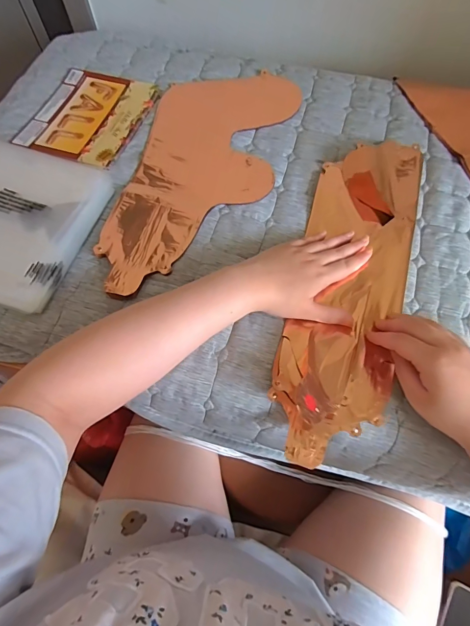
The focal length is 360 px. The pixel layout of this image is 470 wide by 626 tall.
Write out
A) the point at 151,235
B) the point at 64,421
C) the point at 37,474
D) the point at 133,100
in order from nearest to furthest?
1. the point at 37,474
2. the point at 64,421
3. the point at 151,235
4. the point at 133,100

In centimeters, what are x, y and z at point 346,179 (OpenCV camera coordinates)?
(15.5, -18.7, 49.4)

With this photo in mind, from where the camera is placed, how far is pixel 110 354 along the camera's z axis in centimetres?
34.2

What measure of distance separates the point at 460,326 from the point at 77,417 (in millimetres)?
419

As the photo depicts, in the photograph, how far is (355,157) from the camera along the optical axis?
0.51 meters

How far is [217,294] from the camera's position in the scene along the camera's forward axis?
1.221 feet

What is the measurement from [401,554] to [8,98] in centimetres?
91.8

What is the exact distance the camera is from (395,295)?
1.404ft

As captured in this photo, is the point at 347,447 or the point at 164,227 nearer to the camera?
the point at 347,447

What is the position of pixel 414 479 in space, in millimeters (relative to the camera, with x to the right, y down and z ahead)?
(194, 181, 392)

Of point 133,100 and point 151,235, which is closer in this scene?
point 151,235

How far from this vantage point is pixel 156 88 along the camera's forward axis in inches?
23.08

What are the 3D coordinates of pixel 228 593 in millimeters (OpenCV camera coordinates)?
(-5, 221, 287)

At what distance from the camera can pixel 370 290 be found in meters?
0.43

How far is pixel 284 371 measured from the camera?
0.39m

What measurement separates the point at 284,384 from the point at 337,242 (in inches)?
7.72

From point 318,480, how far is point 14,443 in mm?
474

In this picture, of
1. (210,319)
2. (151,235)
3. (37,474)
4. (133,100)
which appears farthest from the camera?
(133,100)

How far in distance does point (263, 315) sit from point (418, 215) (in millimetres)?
261

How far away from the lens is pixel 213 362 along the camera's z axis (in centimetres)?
40.1

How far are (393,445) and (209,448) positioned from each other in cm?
31.7

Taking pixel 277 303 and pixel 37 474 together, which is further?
pixel 277 303

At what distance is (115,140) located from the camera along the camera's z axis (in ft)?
1.77
